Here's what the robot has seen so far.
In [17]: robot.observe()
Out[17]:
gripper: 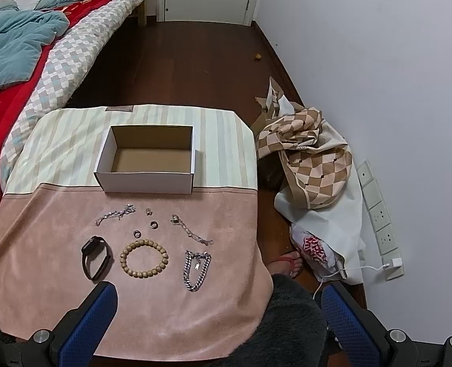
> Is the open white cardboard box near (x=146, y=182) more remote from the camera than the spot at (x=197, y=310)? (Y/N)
Y
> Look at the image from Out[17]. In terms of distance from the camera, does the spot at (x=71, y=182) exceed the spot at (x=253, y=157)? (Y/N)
N
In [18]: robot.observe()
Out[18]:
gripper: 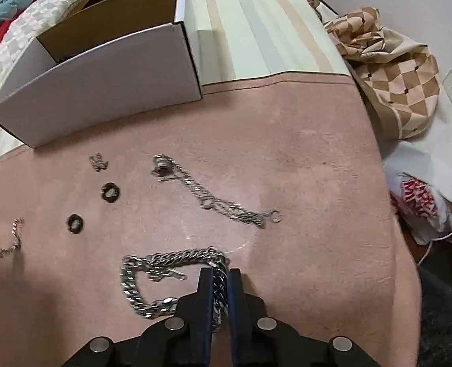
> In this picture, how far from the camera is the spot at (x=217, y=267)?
12.6 cm
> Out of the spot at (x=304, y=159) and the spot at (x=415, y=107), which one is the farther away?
The spot at (x=415, y=107)
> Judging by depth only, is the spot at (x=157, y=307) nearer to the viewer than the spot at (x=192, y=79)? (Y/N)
Y
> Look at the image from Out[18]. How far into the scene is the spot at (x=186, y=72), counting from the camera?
15.0 cm
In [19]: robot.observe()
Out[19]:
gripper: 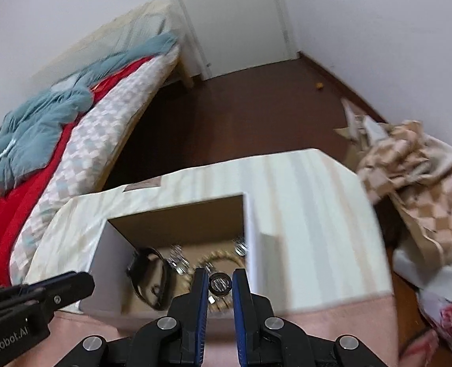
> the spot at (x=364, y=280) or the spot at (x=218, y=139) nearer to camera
The spot at (x=364, y=280)
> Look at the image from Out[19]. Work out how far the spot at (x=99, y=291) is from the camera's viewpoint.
22.0 cm
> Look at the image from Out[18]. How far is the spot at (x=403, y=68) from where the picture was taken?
44.6 cm
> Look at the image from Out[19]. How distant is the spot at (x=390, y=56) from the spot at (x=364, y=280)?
95.9 cm
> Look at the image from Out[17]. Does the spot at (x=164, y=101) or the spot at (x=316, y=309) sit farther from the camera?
The spot at (x=164, y=101)
